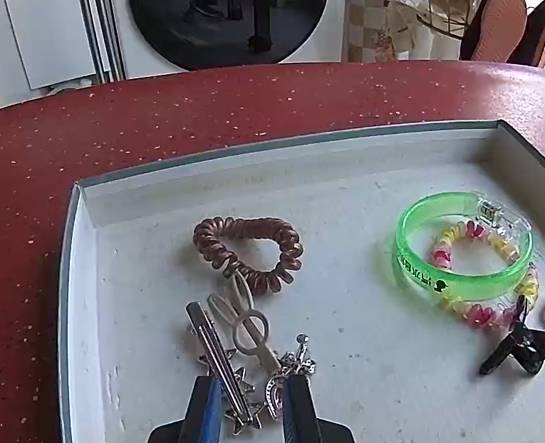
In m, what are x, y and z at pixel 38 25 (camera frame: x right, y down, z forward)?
(-0.580, -0.520, 0.929)

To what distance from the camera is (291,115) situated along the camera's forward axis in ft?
1.143

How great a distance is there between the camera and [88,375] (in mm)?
171

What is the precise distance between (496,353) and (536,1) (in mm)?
1122

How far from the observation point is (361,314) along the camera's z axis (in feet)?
0.665

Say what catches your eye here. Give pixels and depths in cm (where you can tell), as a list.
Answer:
- heart charm (276, 396)
- green bangle (460, 243)
- brown spiral hair tie (249, 243)
- shallow white tray (75, 331): 17.5 cm
- pink-and-yellow bead bracelet (474, 313)

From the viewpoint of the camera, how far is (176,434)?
85 millimetres

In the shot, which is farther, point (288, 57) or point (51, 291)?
point (288, 57)

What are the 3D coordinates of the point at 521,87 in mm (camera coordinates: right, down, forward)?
(278, -158, 421)

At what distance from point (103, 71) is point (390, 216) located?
2.696 ft

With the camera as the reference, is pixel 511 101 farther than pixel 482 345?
Yes

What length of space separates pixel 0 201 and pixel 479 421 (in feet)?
1.090

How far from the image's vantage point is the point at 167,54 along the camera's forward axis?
1.078m

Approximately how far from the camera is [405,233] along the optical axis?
23.1cm

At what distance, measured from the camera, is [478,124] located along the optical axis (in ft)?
0.935

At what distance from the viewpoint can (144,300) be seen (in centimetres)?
21.1

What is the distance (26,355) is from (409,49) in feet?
3.321

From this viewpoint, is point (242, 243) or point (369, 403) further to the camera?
point (242, 243)
